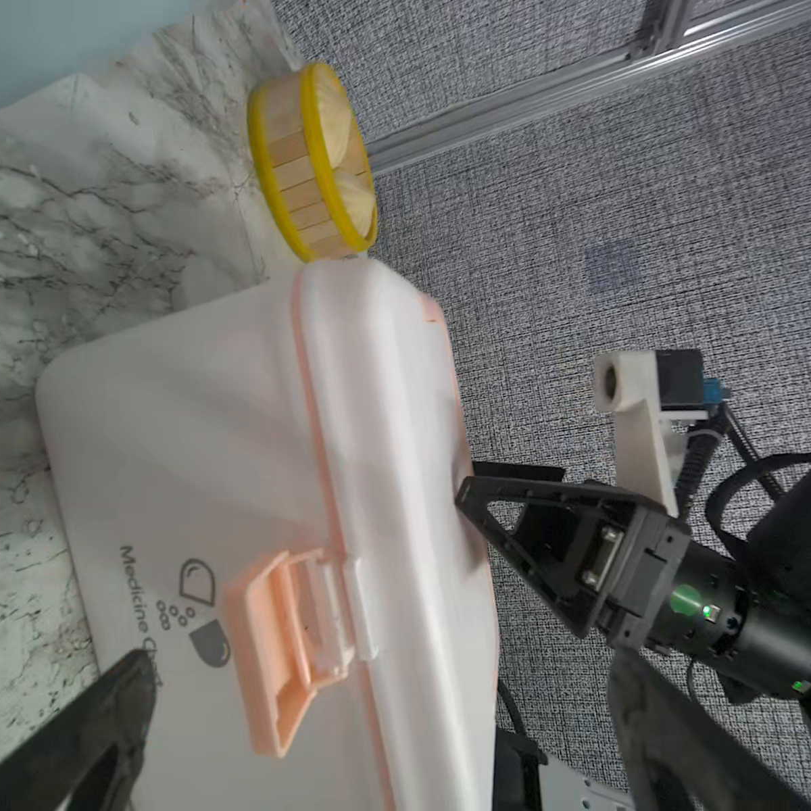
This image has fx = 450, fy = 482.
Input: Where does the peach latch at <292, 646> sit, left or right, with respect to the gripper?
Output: Left.
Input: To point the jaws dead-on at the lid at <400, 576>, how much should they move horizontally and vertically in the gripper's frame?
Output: To center the lid at <400, 576> on the tool axis, the gripper moves 0.9 cm to the right and 2.2 cm down.
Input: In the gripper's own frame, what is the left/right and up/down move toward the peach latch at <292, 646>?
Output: Shift 2.5 cm to the left and 3.8 cm down.
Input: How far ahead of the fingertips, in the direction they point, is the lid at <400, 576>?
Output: Around 4.7 cm to go.
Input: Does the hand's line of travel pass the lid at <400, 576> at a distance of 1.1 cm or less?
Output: no
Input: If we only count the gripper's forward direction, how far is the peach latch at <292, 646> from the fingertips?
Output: Approx. 3.4 cm.
